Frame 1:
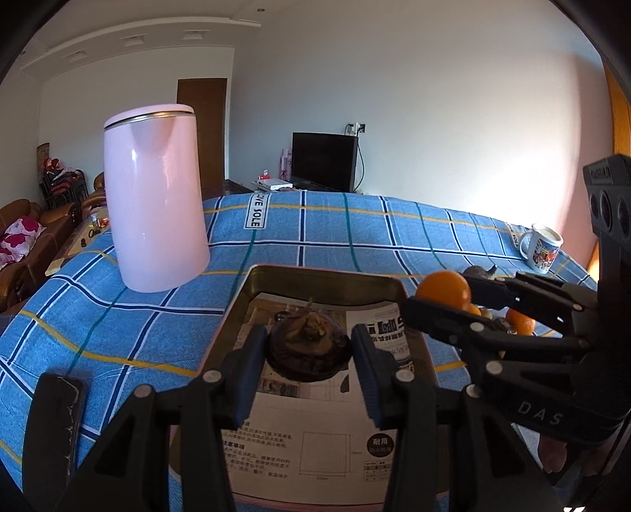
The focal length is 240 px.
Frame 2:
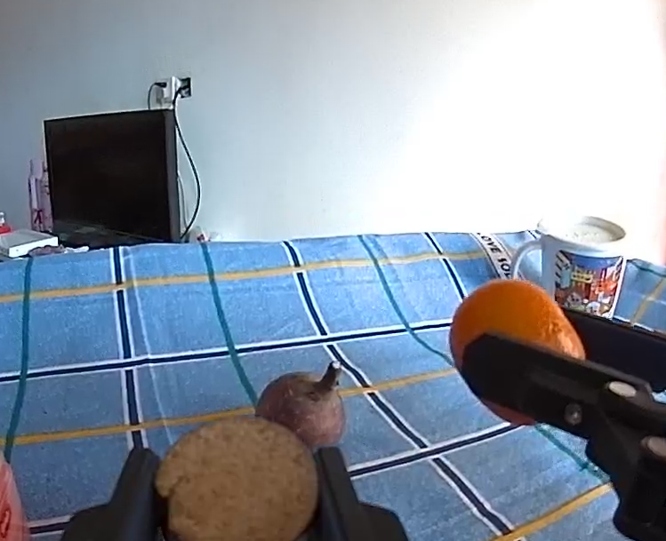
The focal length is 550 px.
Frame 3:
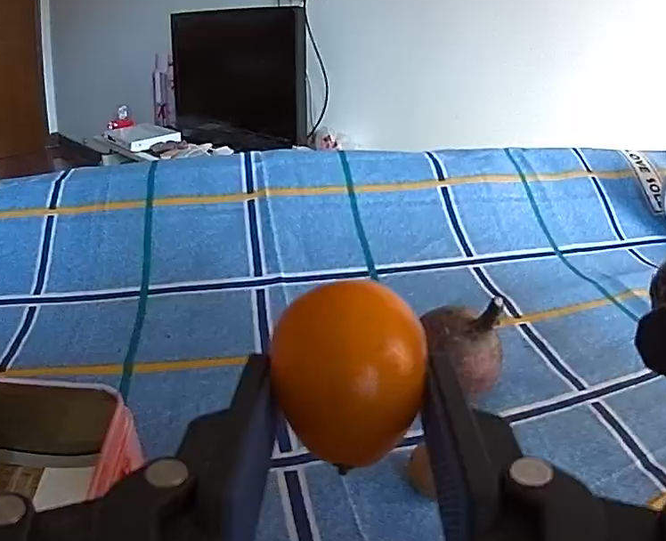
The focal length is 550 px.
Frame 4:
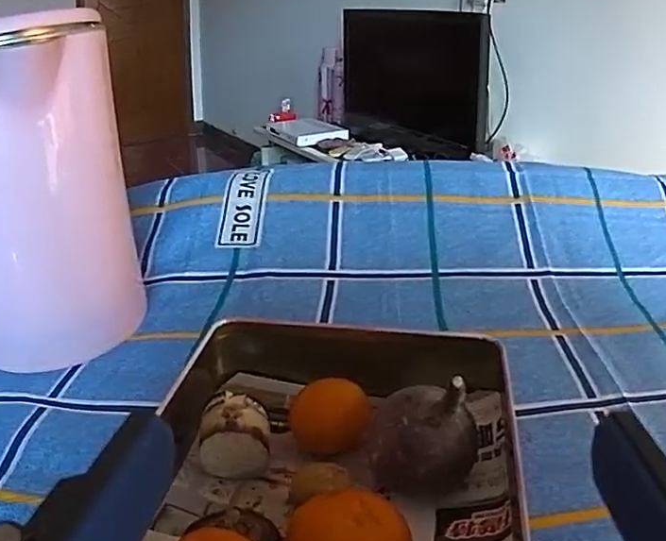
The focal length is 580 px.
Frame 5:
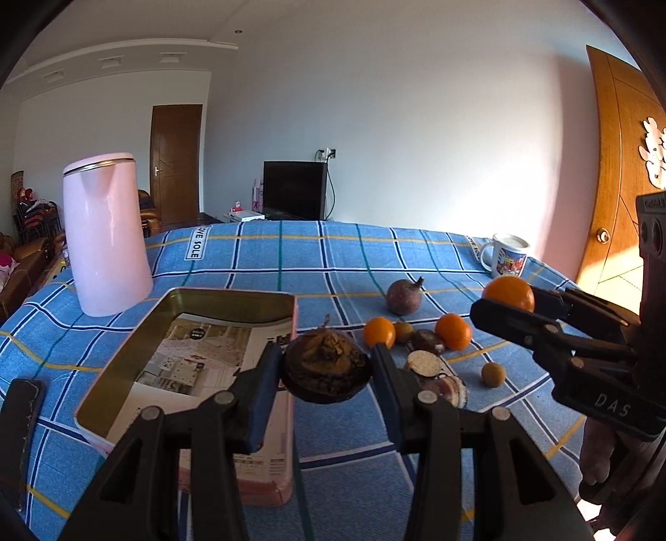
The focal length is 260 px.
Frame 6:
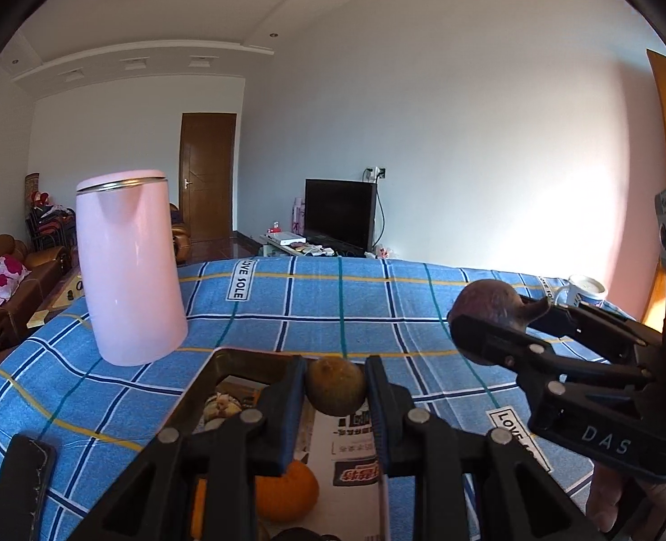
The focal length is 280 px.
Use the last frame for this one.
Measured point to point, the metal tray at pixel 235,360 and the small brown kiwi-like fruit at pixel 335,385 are 17.2 centimetres apart.
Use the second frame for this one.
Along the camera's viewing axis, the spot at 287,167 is 158.6 centimetres out.
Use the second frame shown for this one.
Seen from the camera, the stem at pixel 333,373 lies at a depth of 27.3 centimetres.
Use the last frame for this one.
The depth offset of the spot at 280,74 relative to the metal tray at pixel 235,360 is 244.6 centimetres.
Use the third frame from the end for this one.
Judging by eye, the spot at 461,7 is 171.5 centimetres from the camera.
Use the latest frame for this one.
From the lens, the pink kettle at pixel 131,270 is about 23.5 centimetres away.
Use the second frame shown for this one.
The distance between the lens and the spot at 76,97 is 207.9 centimetres.
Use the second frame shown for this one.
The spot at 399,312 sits 47.9 centimetres from the camera.
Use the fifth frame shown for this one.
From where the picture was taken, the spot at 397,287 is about 32.3 centimetres away.
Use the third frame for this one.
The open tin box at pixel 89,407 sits 19.8 centimetres from the camera.
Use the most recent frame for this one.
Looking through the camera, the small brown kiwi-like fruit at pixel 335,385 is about 10.2 centimetres away.
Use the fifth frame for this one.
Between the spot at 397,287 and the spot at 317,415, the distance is 19.7 centimetres.
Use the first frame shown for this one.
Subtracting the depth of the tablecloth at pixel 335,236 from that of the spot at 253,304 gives -14.8 centimetres.
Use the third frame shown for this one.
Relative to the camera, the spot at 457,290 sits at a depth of 36.3 centimetres.
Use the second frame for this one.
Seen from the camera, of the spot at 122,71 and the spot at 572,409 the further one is the spot at 122,71.
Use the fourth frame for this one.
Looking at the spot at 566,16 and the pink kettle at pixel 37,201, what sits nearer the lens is the pink kettle at pixel 37,201.
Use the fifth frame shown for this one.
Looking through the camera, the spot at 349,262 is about 45.7 centimetres away.
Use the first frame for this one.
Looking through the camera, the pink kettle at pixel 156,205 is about 21.7 centimetres away.
